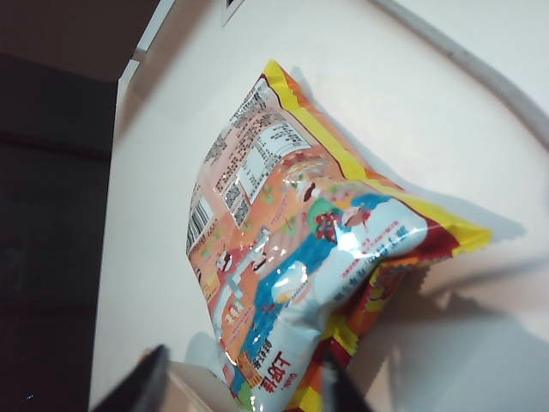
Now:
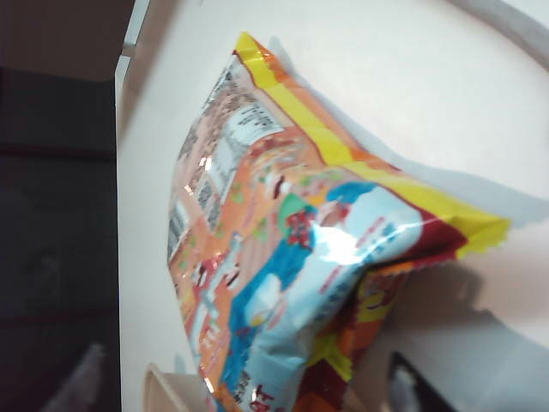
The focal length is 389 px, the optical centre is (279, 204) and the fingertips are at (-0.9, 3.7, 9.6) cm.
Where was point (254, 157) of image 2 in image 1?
[287, 166]
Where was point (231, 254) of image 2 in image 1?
[258, 245]
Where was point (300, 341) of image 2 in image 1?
[320, 315]
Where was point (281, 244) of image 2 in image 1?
[309, 237]
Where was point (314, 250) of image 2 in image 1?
[339, 243]
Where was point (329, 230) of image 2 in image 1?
[353, 228]
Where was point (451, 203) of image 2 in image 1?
[449, 216]
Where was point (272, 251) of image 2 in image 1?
[300, 242]
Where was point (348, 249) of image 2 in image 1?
[368, 243]
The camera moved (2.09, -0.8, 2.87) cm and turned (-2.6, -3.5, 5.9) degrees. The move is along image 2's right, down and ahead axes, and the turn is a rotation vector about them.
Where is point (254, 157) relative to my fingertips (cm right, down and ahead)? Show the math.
Match in image 1: (287, 166)
Lens distortion: small
With the camera's turn undone = (287, 166) rotated by (2.6, 3.5, -5.9) degrees = (306, 146)
Parallax in x = 306 - 254 = 52 px
Pixels from centre = 306 - 279 = 27 px
Depth = (focal length × move right - pixels from centre × move ahead) / parallax = (389 × 2.09 - 27 × 2.87) / 52 = (813.01 - 77.49) / 52 = 735.52 / 52 = 14.1 cm
Right of the camera = (x - centre x) × depth / focal length = (254 - 279) × 14.1 / 389 = -0.9 cm
Down from the camera = (y - centre y) × depth / focal length = (157 - 204) × 14.1 / 389 = -1.7 cm
Offset = (right, down, depth) - fingertips = (-0.9, -1.7, 14.1) - (-0.9, 3.7, 9.6) = (0.0, -5.4, 4.5) cm
Would the fingertips close on that exact spot? no
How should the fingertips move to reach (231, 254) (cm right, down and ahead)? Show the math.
Match in image 1: (258, 245)
Lens distortion: small
With the camera's turn undone = (258, 245) rotated by (2.6, 3.5, -5.9) degrees = (285, 228)
Parallax in x = 285 - 231 = 54 px
Pixels from centre = 285 - 279 = 6 px
Depth = (focal length × move right - pixels from centre × move ahead) / parallax = (389 × 2.09 - 6 × 2.87) / 54 = (813.01 - 17.22) / 54 = 795.79 / 54 = 14.7 cm
Right of the camera = (x - centre x) × depth / focal length = (231 - 279) × 14.7 / 389 = -1.8 cm
Down from the camera = (y - centre y) × depth / focal length = (254 - 204) × 14.7 / 389 = 1.9 cm
Offset = (right, down, depth) - fingertips = (-1.8, 1.9, 14.7) - (-0.9, 3.7, 9.6) = (-0.9, -1.8, 5.1) cm
Would the fingertips close on that exact spot? no
